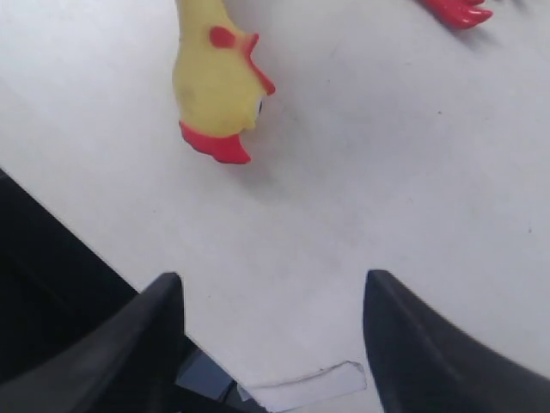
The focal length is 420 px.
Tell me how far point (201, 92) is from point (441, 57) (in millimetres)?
162

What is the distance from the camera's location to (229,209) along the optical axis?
278 millimetres

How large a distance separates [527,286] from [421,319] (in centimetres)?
22.7

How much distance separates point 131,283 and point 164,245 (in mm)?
32

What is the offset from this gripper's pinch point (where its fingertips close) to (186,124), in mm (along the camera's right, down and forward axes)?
(-49, -68, 122)

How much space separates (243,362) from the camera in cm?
27.1

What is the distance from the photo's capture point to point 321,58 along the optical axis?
0.284m

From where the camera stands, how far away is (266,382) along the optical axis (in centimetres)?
27.1

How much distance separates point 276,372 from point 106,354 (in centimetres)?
21.5

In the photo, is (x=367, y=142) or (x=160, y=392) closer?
(x=160, y=392)

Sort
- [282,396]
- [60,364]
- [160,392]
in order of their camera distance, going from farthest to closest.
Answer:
1. [282,396]
2. [160,392]
3. [60,364]

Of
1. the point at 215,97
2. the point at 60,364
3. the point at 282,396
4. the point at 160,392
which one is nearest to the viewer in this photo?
the point at 60,364

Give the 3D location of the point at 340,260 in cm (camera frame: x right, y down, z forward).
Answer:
(4.3, 4.7, 27.5)

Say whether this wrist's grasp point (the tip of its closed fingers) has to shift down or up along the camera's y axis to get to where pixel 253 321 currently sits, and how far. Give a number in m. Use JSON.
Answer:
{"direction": "down", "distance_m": 0.054}

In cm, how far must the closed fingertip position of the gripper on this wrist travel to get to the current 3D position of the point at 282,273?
15.7

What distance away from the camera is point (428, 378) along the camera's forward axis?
77 mm

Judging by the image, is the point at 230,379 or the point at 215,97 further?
the point at 230,379

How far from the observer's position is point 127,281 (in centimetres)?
28.1

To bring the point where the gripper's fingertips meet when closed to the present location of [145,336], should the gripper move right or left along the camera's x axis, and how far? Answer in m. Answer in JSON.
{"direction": "left", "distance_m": 0.026}

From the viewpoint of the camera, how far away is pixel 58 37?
288 millimetres

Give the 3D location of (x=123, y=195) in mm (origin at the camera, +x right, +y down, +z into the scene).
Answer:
(-99, 5, 280)

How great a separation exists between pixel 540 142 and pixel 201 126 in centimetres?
21.8

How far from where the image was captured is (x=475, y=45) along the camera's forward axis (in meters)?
0.282

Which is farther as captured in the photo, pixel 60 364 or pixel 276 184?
pixel 276 184

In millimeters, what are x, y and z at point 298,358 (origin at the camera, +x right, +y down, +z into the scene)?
(16, 108, 271)

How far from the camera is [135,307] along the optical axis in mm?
95

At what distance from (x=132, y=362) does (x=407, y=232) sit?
0.225 m
